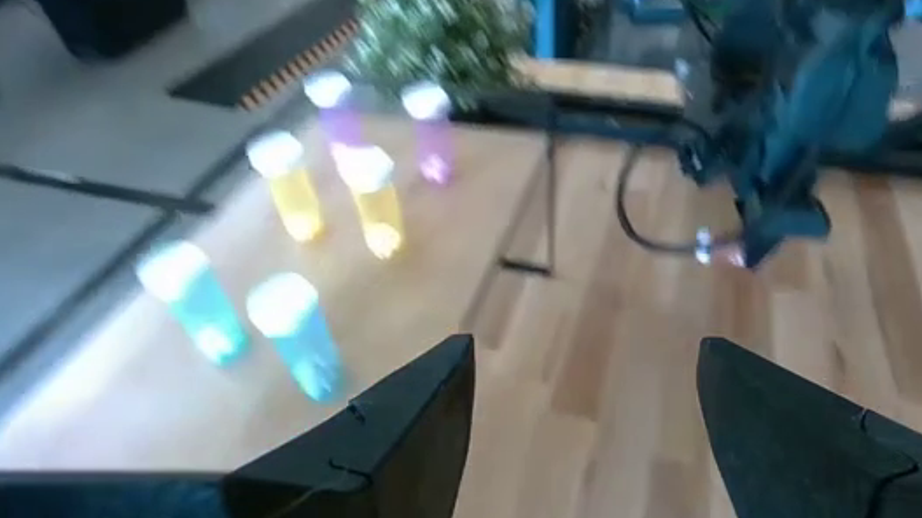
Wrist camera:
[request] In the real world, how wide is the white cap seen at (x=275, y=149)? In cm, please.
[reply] 2.9 centimeters.
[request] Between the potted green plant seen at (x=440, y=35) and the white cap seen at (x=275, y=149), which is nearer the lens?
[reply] The white cap.
